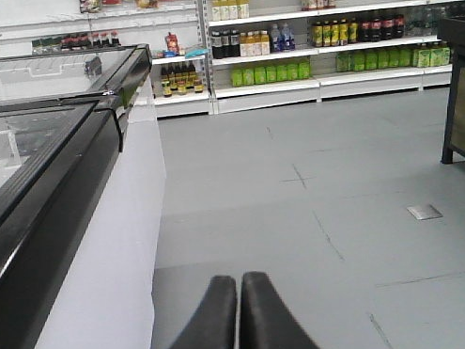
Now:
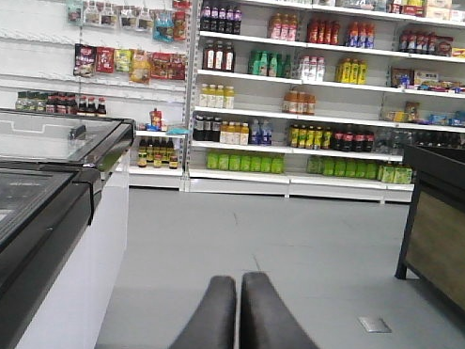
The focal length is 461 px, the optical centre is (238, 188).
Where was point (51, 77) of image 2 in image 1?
[60, 19]
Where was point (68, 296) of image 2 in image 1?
[115, 221]
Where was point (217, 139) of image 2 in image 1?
[238, 54]
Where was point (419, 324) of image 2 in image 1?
out of view
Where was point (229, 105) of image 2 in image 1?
[245, 14]
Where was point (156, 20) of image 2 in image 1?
out of view
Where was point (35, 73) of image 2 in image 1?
[43, 18]
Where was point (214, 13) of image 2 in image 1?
out of view
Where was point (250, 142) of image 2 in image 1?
[272, 50]
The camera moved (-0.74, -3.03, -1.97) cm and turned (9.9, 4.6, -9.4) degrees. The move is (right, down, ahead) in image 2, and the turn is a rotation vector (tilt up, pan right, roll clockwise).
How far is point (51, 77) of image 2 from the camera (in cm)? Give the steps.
Match in image 1: (60, 19)
Lens distortion: small
Without the rotation = (60, 19) rotated by (-9.9, -4.6, 9.4) degrees = (50, 72)
Shift in y = 72 - 77 = -5 px, too small to triangulate
Depth ≈ 395.4 cm
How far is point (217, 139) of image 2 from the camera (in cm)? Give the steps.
Match in image 1: (238, 54)
Lens distortion: small
Without the rotation = (238, 54) rotated by (-9.9, -4.6, 9.4) degrees = (216, 135)
Shift in y = 135 - 139 = -4 px, too small to triangulate
Depth ≈ 406.6 cm
